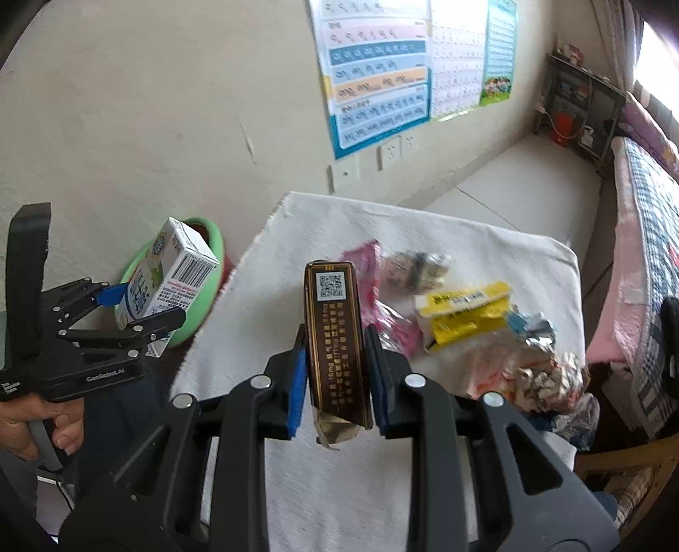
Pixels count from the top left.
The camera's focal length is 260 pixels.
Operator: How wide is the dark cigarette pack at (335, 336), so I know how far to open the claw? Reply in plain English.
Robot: Looks like 0.023 m.
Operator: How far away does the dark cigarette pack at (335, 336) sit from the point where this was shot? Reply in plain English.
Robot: 0.105 m from the camera.
